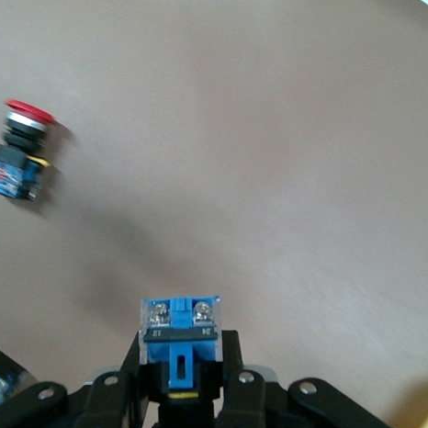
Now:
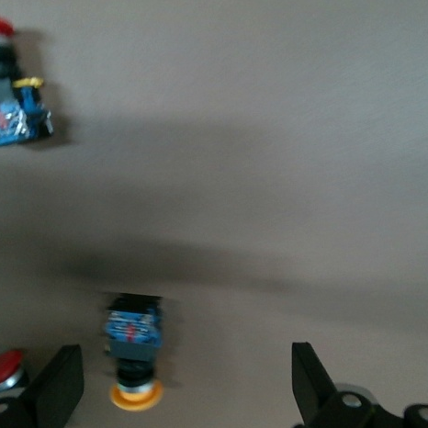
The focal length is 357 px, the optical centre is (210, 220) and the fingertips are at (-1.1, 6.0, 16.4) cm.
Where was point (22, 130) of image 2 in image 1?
[9, 189]
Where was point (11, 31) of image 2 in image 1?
[51, 122]
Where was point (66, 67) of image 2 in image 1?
[73, 164]
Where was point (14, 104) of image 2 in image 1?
[17, 170]
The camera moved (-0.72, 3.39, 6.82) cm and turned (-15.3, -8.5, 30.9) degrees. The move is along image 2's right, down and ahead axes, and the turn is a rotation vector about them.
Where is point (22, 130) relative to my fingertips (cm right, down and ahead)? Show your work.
Match in image 1: (9, 189)
Lens distortion: small
With the camera's turn undone = (9, 189) rotated by (15.3, 8.5, -30.9) degrees = (56, 191)
Parallax in y = 191 - 130 = 61 px
Pixels from centre = 191 - 220 = -29 px
Depth = (focal length * move down - pixels from centre * move ahead) / parallax = (357 * 3.39 - (-29) * 6.82) / 61 = (1210.23 - (-197.78)) / 61 = 1408.01 / 61 = 23.1 cm
Right of the camera = (x - centre x) * depth / focal length = (22 - 210) * 23.1 / 357 = -12.2 cm
Down from the camera = (y - centre y) * depth / focal length = (130 - 220) * 23.1 / 357 = -5.8 cm
From the fingertips = (right, down, depth) - fingertips = (-12.2, -5.8, 23.1) - (-1.1, 6.0, 16.4) = (-11.1, -11.8, 6.7) cm
Between the fingers? no
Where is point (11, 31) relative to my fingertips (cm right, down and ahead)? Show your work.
Match in image 1: (51, 122)
Lens distortion: small
With the camera's turn undone = (51, 122) rotated by (15.3, 8.5, -30.9) degrees = (47, 112)
Parallax in y = 112 - 31 = 81 px
Pixels from centre = 112 - 220 = -108 px
Depth = (focal length * move down - pixels from centre * move ahead) / parallax = (357 * 3.39 - (-108) * 6.82) / 81 = (1210.23 - (-736.56)) / 81 = 1946.79 / 81 = 24.0 cm
Right of the camera: about -13.5 cm
Down from the camera: about -12.8 cm
From the fingertips = (right, down, depth) - fingertips = (-13.5, -12.8, 24.0) - (-1.1, 6.0, 16.4) = (-12.4, -18.8, 7.6) cm
Between the fingers? no
